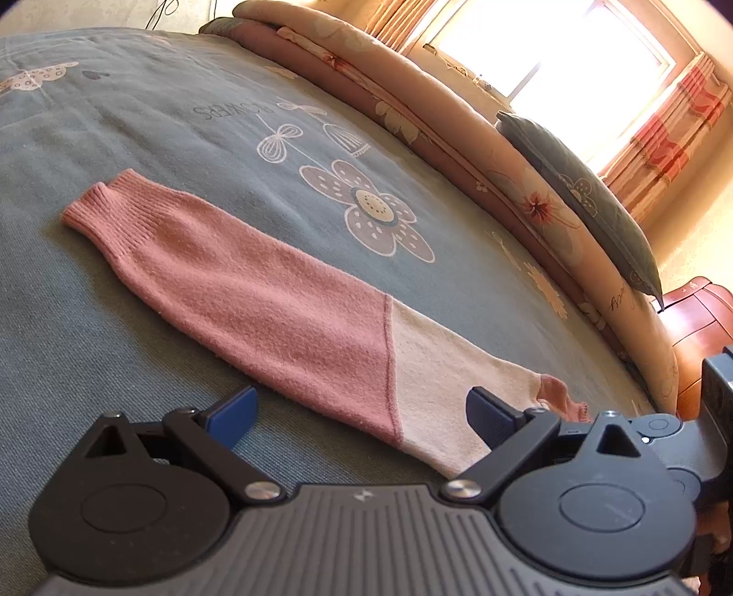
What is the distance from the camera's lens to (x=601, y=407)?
434mm

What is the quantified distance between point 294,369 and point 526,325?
35.8 cm

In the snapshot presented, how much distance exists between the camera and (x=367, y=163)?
45.9 cm

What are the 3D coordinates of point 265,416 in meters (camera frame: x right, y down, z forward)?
(-0.045, 0.049, 0.148)

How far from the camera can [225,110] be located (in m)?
0.33

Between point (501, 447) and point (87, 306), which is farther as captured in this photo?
point (87, 306)

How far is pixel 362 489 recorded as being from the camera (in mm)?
62

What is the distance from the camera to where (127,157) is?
0.19 m

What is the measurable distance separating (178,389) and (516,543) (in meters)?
0.14

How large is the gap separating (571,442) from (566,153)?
35.86 inches

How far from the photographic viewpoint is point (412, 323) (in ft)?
0.83

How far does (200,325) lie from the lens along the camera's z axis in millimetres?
152

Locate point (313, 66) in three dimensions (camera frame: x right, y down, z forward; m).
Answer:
(-0.124, -0.612, 0.691)

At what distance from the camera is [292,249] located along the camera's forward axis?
227mm

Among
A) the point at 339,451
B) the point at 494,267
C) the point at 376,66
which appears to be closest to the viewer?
the point at 339,451

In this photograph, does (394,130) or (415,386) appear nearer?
(415,386)

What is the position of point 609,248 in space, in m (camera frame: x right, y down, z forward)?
(0.657, -0.163, 0.721)

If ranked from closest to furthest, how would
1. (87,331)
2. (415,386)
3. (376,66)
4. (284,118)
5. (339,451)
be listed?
(87,331) → (339,451) → (415,386) → (284,118) → (376,66)

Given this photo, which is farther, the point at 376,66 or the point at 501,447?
the point at 376,66

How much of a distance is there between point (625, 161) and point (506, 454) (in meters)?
2.50

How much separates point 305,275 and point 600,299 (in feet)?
2.70

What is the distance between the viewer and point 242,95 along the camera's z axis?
1.261 feet

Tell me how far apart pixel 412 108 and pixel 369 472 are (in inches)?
31.15
